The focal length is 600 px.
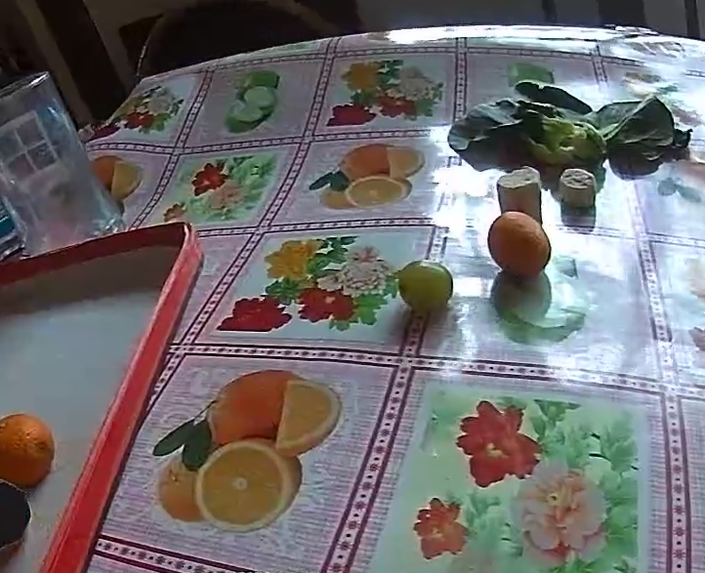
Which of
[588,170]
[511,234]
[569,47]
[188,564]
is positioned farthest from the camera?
[569,47]

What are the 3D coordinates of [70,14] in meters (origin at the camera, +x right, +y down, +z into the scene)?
(-0.801, -0.920, 1.625)

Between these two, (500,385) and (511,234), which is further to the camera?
(511,234)

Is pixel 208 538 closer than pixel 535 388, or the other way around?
pixel 208 538

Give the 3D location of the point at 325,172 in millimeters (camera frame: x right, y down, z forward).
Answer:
(-17, -87, 454)

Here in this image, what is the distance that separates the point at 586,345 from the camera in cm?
26.7

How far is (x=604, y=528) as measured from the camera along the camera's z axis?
19.0 cm

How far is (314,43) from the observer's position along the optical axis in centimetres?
57.7

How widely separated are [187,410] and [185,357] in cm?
4.2

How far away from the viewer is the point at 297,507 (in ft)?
0.716

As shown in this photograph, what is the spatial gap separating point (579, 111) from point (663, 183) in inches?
3.86

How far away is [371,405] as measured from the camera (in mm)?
259

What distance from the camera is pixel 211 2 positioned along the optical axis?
5.599ft

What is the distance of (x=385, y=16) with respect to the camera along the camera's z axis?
160.8 centimetres

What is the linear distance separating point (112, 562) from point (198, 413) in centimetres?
8.4

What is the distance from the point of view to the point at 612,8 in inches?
49.57

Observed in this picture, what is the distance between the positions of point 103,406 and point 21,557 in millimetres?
94

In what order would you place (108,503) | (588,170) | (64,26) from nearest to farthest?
1. (108,503)
2. (588,170)
3. (64,26)

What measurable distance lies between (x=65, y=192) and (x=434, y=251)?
26.7cm

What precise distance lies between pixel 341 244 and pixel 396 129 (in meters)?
0.152

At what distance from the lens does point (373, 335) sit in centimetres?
29.5

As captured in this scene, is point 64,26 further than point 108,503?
Yes

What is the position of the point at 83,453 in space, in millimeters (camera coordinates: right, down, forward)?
(-129, 78, 261)
